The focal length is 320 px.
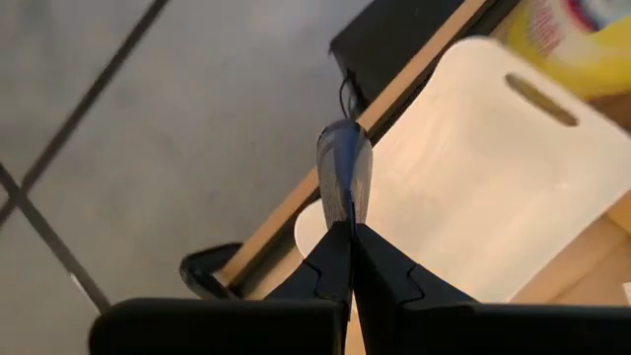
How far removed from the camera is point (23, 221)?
1475mm

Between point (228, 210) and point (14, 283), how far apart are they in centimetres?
114.6

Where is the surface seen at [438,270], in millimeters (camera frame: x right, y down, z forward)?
(106, 80, 281)

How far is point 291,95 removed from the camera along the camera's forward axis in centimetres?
119.8

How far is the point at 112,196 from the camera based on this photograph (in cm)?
136.0

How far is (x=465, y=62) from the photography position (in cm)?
23.2

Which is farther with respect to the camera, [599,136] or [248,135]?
[248,135]

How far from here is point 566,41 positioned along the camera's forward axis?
0.635 feet

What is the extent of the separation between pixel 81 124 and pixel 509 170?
1717 mm

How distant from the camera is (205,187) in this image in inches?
49.29

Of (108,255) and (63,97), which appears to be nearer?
(108,255)

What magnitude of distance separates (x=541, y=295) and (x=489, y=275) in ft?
0.142

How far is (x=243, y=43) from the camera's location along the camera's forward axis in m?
1.276

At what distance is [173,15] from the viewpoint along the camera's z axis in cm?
137.2

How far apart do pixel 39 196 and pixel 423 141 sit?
181.9 cm

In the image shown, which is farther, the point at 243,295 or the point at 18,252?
the point at 18,252

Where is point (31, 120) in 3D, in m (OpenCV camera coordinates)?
(-1.380, -0.287, 1.516)
